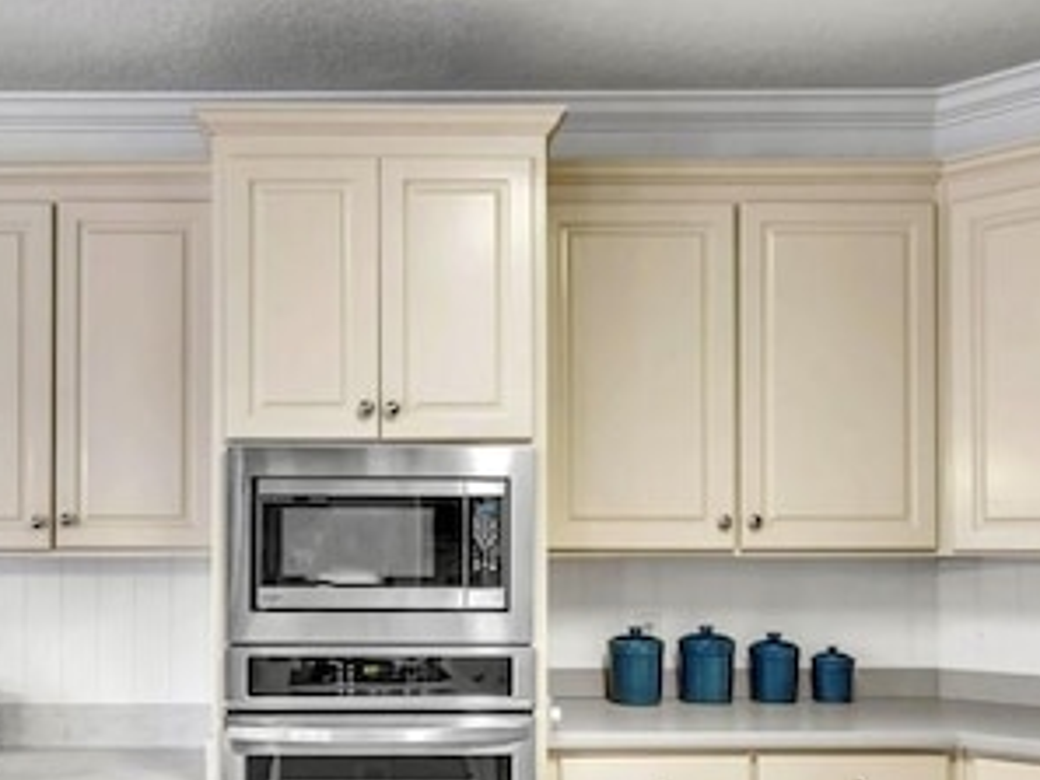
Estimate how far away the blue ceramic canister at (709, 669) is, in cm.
340.6
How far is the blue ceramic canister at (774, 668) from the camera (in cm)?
341.4
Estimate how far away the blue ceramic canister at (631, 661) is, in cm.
339.6
